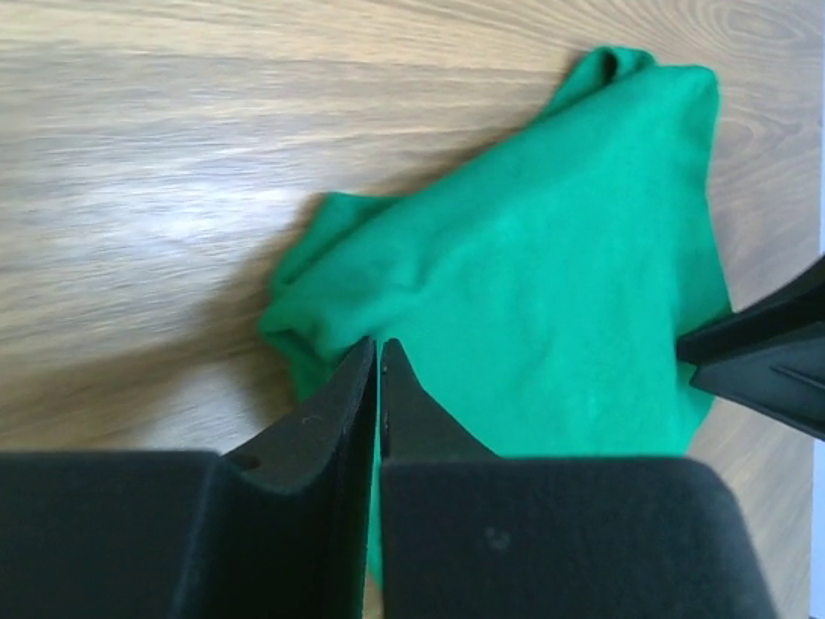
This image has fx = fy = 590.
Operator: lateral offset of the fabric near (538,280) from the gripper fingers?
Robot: 0.058 m to the right
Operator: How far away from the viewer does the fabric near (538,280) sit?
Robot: 0.227 m
